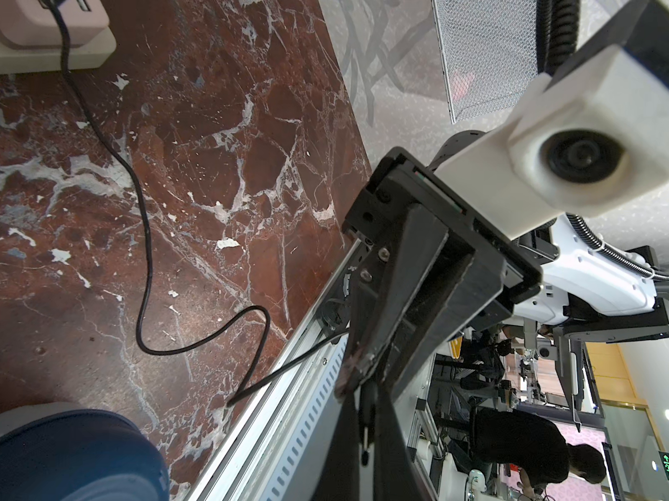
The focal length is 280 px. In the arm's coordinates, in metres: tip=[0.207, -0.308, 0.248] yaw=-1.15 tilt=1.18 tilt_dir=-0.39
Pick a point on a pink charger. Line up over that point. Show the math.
Pink charger: at (38, 32)
Going straight down, the gripper lands at: (85, 359)
Gap right in the image ≈ -0.068 m
Gap up in the image ≈ 0.172 m
Image right, in the arm's axes = (cos(yaw), sin(yaw)) = (cos(-1.15), sin(-1.15)) = (0.408, -0.913)
Image up, in the arm's axes = (-sin(yaw), cos(yaw)) = (0.913, 0.408)
Move = gap right × image right + gap up × image up = -0.068 × (0.408, -0.913) + 0.172 × (0.913, 0.408) = (0.129, 0.132) m
Goal = tip + move = (0.207, -0.308) + (0.129, 0.132) = (0.336, -0.176) m
Length of the move = √(0.129² + 0.132²) = 0.185 m
Lined up already (within 0.02 m)? 0.185 ≥ 0.02, so no
